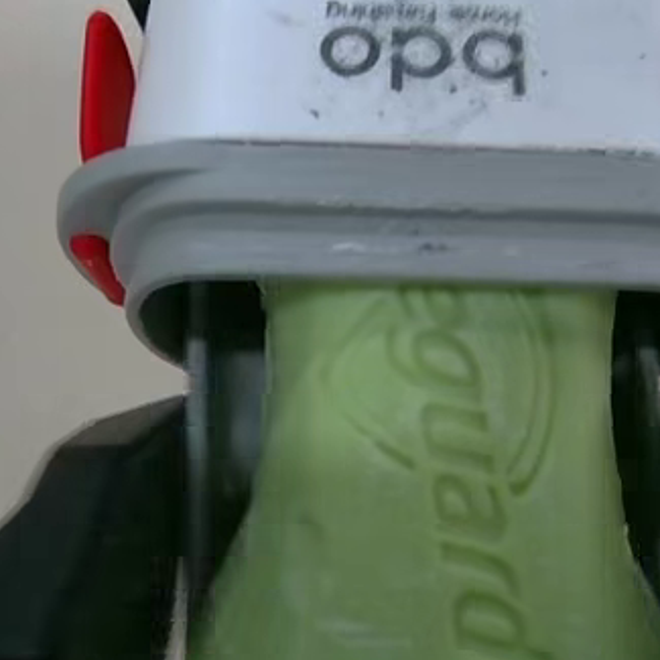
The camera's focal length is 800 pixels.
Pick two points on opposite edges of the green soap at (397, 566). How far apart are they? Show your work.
True span ≈ 4.0 cm
Edges: (226, 566), (634, 566)
Apparent span = 634 - 226 = 408 px
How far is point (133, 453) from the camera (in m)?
0.08
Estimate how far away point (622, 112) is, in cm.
8.0
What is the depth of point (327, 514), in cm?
7.3
